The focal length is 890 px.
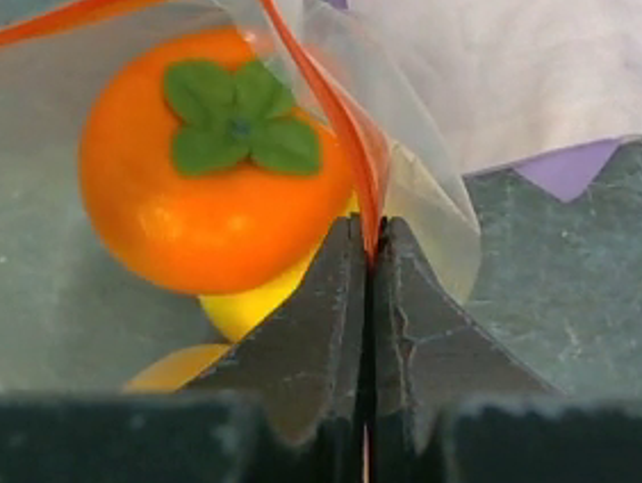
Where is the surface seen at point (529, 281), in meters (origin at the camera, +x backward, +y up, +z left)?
(-0.377, -0.016, -0.089)

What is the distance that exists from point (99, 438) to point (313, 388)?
0.156 feet

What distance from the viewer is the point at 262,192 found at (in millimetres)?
250

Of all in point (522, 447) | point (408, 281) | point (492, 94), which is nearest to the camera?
point (522, 447)

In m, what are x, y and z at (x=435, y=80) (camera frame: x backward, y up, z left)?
(-0.374, 0.069, -0.049)

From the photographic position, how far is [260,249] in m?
0.256

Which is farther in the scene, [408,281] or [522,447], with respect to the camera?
[408,281]

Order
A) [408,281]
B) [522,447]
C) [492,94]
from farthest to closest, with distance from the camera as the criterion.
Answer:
1. [492,94]
2. [408,281]
3. [522,447]

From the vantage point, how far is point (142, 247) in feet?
0.847

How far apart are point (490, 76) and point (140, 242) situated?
0.598ft

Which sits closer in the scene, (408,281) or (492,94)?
(408,281)

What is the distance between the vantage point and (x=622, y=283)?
376 millimetres

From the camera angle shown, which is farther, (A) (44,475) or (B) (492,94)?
(B) (492,94)

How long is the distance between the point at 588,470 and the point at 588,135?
1.155 ft

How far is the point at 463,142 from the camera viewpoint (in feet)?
1.226

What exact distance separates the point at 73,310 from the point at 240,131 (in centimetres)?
16.6

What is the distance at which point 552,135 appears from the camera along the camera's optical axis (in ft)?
1.208

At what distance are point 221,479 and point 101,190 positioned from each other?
234 millimetres

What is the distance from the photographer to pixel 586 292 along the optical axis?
37.7 centimetres

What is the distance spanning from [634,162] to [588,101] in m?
0.036

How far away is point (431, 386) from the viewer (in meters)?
0.082

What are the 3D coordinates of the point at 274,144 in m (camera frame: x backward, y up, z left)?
(-0.246, 0.027, 0.013)

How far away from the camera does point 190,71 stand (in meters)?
0.253
